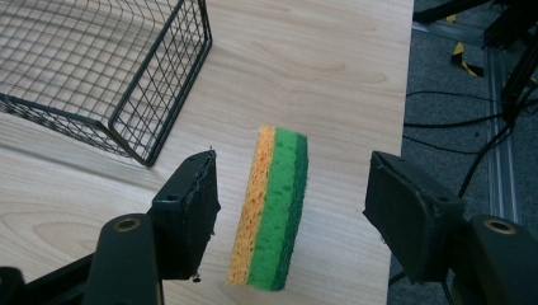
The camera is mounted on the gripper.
Need to know how long the sponge is before moving on. Use cm. Leave out the unit. 7.3
open gripper how much for the sponge (cm)? Leave out the unit. 2.5
